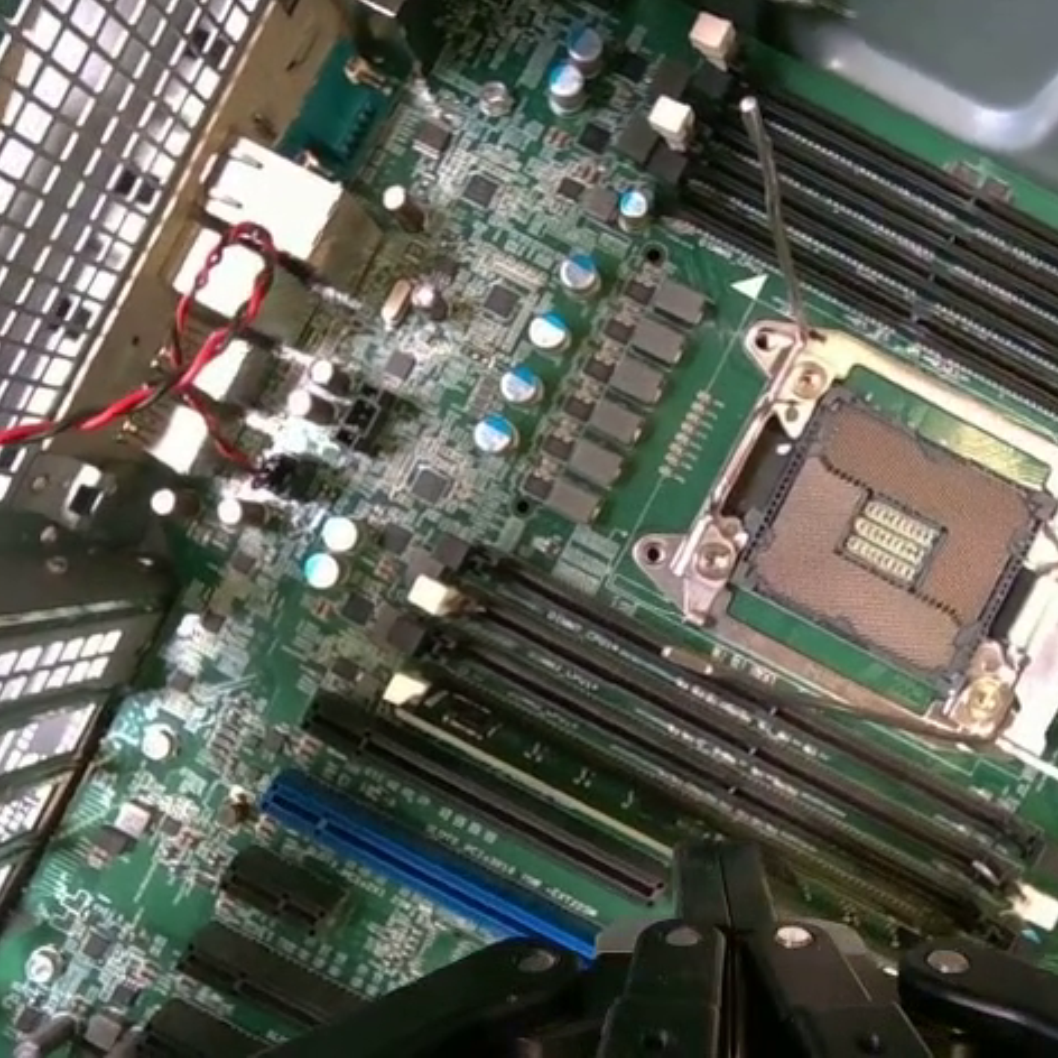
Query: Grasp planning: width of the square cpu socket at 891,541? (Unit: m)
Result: Approximately 0.059 m.
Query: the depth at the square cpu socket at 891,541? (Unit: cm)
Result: Approximately 20.7 cm.
